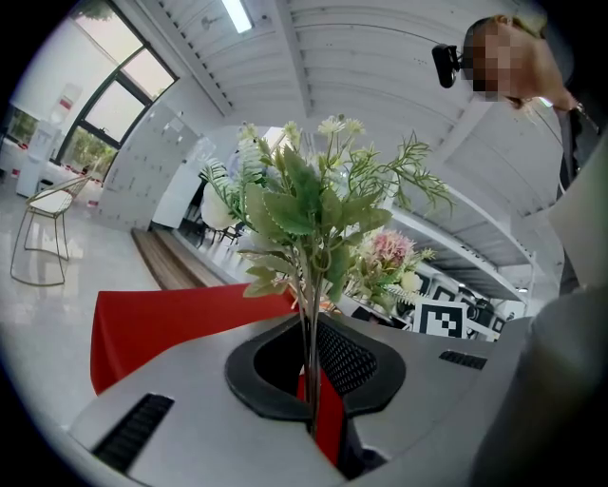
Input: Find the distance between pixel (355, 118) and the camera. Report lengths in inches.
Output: 57.8 inches, roughly.
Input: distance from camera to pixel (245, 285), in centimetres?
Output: Around 49.0 centimetres.
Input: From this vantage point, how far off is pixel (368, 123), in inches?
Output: Pixel (368, 123) sits about 57.1 inches away.
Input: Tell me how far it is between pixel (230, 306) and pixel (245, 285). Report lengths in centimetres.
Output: roughly 17.0 centimetres
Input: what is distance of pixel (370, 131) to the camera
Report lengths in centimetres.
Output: Close to 153.3 centimetres.
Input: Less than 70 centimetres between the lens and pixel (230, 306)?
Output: Yep
